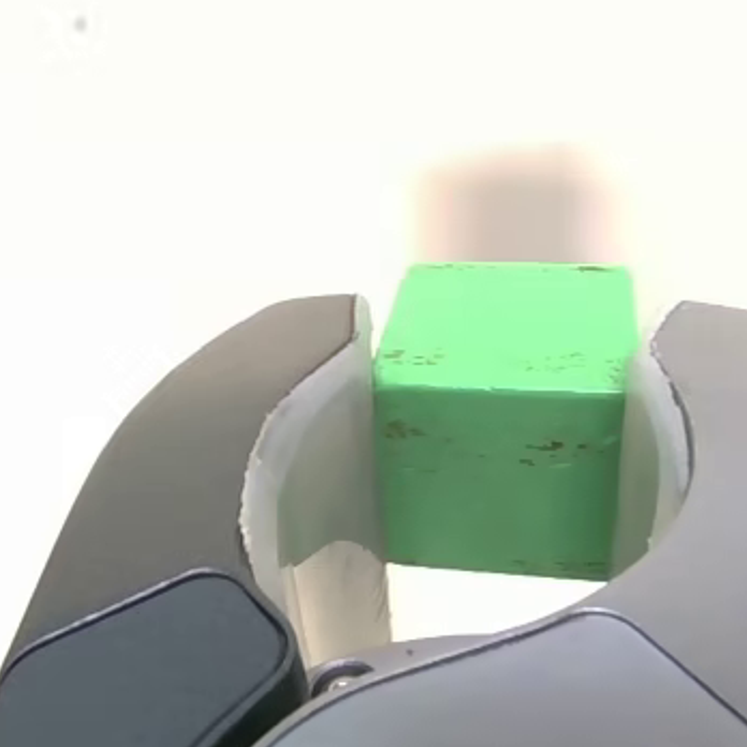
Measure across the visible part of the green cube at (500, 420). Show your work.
True size ~ 4.6 cm
Edge pixels: (489, 572), (513, 262)
Apparent size = sqrt((513 - 489)**2 + (572 - 262)**2) = 311 px
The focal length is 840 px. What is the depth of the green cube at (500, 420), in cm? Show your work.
Distance from the camera = focal length * true size / apparent size = 840 * 4.6 / 311 = 12.4 cm
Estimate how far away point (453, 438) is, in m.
0.112
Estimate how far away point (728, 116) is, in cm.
21.6
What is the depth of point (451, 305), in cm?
12.2
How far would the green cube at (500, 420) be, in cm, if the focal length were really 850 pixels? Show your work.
Distance from the camera = focal length * true size / apparent size = 850 * 4.6 / 311 = 12.6 cm
